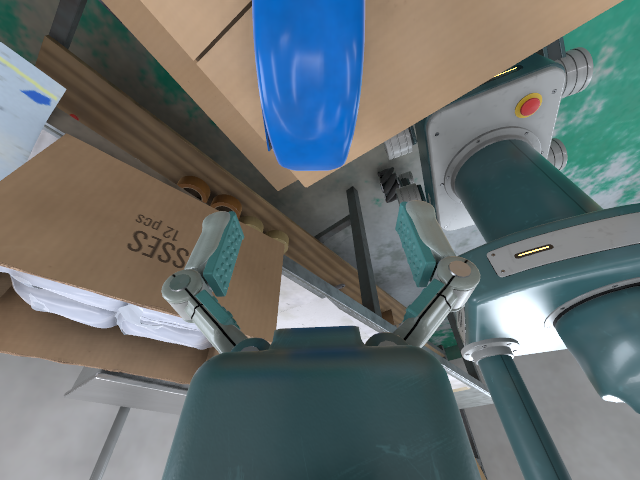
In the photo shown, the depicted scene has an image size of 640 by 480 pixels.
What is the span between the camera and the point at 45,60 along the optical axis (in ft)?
2.208

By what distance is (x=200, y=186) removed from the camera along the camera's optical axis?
915 mm

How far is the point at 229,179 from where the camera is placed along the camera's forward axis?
0.938m

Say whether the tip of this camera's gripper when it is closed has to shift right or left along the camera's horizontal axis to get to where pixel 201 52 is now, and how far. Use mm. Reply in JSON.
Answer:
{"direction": "left", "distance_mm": 92}

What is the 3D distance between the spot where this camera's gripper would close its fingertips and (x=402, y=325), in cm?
6.0

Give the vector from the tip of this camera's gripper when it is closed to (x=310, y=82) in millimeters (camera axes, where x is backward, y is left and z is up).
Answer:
(-20, 4, 73)

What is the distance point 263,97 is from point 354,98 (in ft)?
0.158

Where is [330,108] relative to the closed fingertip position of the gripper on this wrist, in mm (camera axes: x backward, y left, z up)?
(-25, -7, 62)

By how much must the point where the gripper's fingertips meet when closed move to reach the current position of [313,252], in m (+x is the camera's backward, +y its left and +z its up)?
(-1.114, 0.029, -0.067)

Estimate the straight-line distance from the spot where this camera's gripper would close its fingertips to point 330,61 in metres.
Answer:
0.082

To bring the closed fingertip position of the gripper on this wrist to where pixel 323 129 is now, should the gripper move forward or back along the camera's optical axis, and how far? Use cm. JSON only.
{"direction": "forward", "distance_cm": 3.2}

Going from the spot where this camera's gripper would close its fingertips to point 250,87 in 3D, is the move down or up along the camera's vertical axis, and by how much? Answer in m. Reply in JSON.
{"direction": "up", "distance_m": 0.120}

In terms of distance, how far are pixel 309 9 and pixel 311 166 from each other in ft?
0.262

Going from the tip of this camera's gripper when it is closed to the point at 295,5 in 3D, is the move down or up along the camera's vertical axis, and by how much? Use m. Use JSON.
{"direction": "up", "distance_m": 0.103}

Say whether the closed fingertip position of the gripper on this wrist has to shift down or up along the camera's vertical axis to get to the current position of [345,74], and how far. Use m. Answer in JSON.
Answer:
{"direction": "up", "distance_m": 0.074}

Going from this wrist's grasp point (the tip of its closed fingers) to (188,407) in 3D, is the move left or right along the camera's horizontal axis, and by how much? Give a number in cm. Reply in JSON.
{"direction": "left", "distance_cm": 2.5}

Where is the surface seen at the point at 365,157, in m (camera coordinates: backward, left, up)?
(-1.113, -0.190, 0.344)

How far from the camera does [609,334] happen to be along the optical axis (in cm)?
31.1

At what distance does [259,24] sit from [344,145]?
0.235ft

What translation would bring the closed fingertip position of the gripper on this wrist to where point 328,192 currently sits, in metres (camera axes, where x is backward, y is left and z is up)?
(-1.120, -0.040, 0.211)
